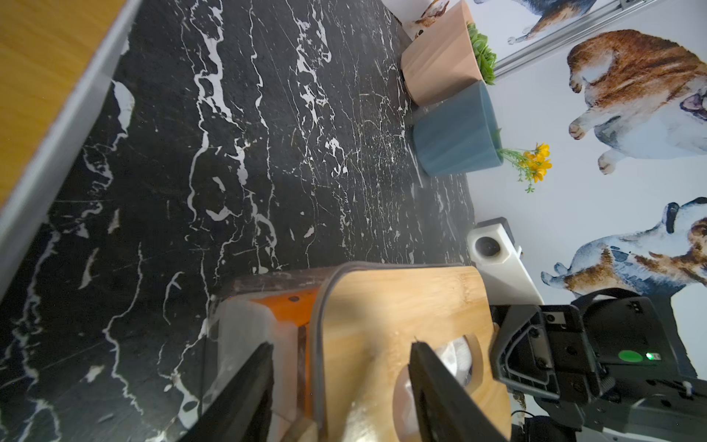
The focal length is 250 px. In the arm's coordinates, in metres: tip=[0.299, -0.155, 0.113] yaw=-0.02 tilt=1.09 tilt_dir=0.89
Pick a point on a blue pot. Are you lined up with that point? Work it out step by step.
Blue pot: at (455, 134)
Spot straight below the gripper: (346, 355)
Gap right in the image: about 0.289 m
Gap up in the image: about 0.252 m
Image right, in the arm's axes = (cos(yaw), sin(yaw)) = (cos(-0.02), sin(-0.02)) = (1.000, -0.020)
Image up, in the arm's axes = (-sin(yaw), cos(yaw)) = (0.020, 1.000)
Move = gap right * image right + gap up * image up = 0.289 * (1.000, -0.020) + 0.252 * (0.020, 1.000) = (0.294, 0.246) m
Target = tip + move = (0.299, -0.155) + (0.294, 0.246) = (0.593, 0.091) m
Length of the move = sqrt(0.294^2 + 0.246^2) = 0.383 m
Lined up (within 0.02 m)? 0.383 >= 0.02, so no
